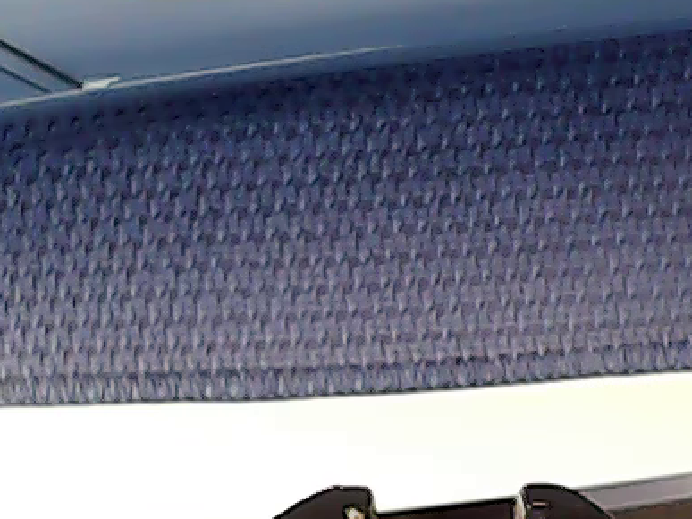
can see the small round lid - 0.
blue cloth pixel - [376, 215]
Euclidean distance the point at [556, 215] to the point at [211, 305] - 4 inches.
